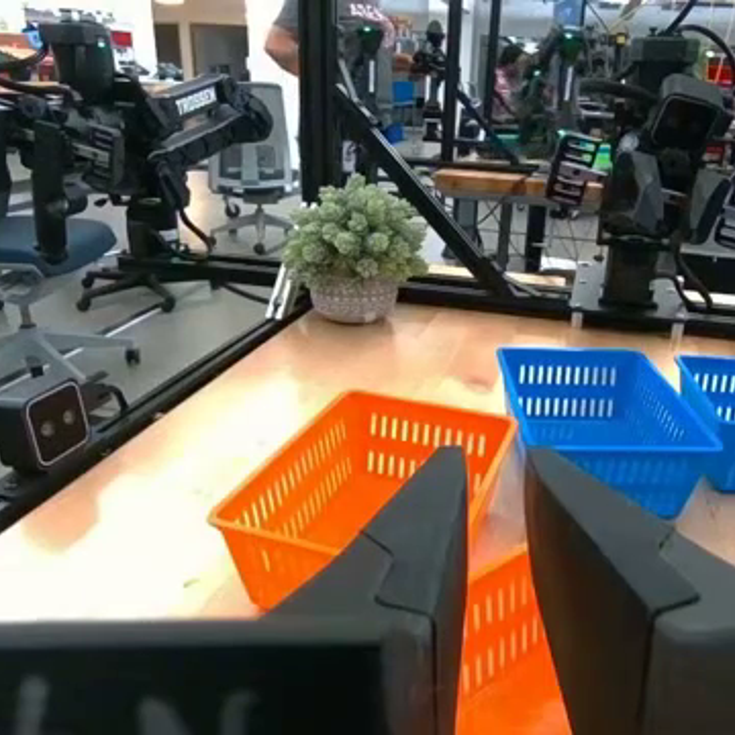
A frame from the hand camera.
Does a forward translation of 400 millimeters leave the gripper's fingertips short of the point level with the orange basket at <292, 517>?
(1) Yes
(2) No
2
For the gripper to move toward the orange basket at <292, 517>, is the correct image-space direction up or down?
(1) up
(2) down
2
To line up with the orange basket at <292, 517>, should the gripper slide right or left?
(1) right
(2) left
2
